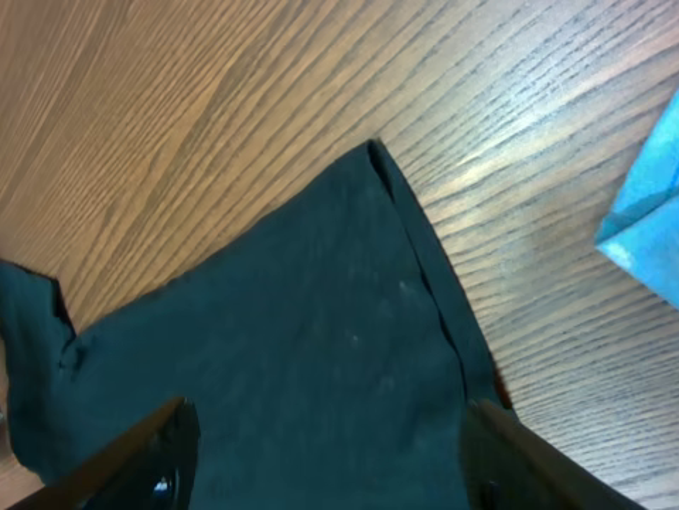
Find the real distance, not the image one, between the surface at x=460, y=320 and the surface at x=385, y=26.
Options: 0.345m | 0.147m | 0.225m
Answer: 0.147m
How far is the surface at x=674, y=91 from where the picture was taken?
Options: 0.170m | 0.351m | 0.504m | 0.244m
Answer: 0.170m
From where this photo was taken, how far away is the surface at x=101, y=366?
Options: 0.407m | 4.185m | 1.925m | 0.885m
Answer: 0.407m
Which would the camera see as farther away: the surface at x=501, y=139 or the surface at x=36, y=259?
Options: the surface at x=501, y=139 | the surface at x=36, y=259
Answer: the surface at x=36, y=259
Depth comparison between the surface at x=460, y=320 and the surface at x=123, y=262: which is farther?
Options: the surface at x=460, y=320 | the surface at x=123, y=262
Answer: the surface at x=123, y=262
